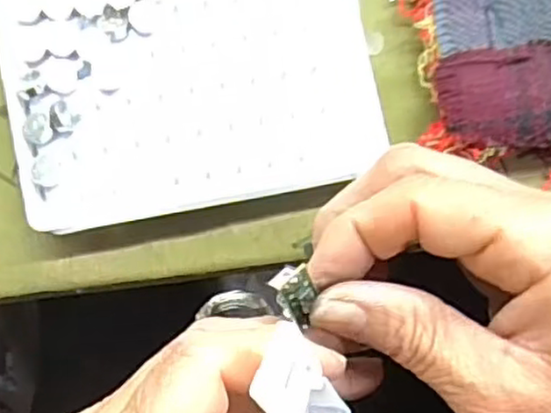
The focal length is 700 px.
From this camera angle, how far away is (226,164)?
0.845 feet

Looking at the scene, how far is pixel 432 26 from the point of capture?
0.272m

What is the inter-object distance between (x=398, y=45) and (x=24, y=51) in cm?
14.1

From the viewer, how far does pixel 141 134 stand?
256mm

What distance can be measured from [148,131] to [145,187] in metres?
0.021

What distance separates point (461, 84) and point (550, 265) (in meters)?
0.108

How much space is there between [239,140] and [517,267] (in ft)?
0.388

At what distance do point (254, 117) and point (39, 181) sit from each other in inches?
3.19

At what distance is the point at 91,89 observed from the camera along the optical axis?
10.04 inches

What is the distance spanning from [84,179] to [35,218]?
23 mm

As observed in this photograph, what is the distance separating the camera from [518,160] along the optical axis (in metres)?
0.277

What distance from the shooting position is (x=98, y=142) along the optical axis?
9.96 inches

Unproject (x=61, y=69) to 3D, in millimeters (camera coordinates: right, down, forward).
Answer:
(-77, -49, 252)

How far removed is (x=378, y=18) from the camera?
0.287 m

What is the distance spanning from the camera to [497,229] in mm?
174

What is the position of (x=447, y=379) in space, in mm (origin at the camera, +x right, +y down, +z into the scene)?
(45, 46, 184)

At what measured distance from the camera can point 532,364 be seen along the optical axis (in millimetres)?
178

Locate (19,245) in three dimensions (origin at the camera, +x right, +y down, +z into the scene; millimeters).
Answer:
(-94, 14, 250)
